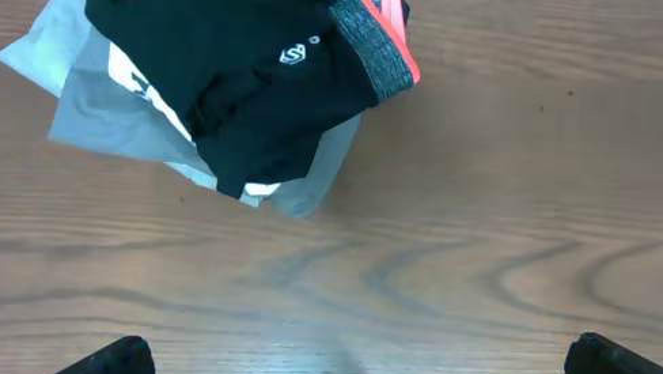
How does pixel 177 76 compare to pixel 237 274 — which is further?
pixel 237 274

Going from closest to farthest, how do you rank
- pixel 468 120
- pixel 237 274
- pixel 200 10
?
pixel 200 10 → pixel 237 274 → pixel 468 120

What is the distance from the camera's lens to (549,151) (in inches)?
17.61

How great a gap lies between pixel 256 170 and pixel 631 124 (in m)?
0.398

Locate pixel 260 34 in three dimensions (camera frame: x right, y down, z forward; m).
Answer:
(-0.048, -0.104, 0.310)

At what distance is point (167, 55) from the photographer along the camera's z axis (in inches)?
12.69

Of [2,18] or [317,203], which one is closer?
[317,203]

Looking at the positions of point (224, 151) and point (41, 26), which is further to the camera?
point (41, 26)

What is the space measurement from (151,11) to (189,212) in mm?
188

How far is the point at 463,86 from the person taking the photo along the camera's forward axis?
0.466 metres

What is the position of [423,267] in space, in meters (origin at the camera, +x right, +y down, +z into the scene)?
(0.089, 0.078, 0.422)

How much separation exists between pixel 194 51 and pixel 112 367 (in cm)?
27.1

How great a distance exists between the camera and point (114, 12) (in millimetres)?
333

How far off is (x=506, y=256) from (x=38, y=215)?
0.456 metres

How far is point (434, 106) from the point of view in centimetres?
46.1

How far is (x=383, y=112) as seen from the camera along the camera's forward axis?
1.511 ft

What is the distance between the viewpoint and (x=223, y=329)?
1.350ft

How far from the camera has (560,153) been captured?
17.59 inches

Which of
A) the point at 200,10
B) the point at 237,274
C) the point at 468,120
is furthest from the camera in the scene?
the point at 468,120

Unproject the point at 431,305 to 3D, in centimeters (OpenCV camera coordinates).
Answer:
(9.6, 11.3, 41.3)

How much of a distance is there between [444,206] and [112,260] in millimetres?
325

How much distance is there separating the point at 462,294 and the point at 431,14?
304 mm

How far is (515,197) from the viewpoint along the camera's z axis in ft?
1.431
